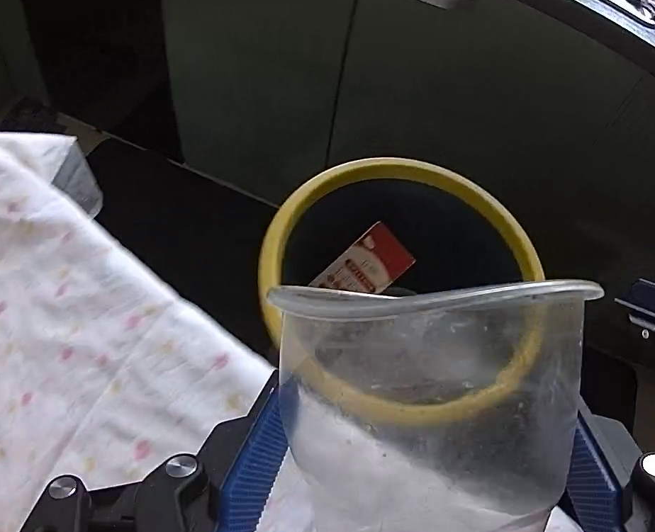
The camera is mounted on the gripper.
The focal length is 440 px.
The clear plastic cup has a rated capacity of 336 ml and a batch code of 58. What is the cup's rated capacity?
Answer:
336 ml
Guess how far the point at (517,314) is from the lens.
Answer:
Maybe 3 in.
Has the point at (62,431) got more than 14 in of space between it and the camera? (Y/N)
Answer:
N
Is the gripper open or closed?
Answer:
Partly open, around a clear plastic cup
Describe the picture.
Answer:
A gripper with blue ridged fingers holds a clear plastic cup above a dark, yellow-rimmed bin with a red and white carton inside, beside a spotted white cloth.
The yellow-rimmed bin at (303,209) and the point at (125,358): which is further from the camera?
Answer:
The more distant is the yellow-rimmed bin at (303,209).
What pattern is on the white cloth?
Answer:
The white cloth has small pink and yellowish spots scattered over it.
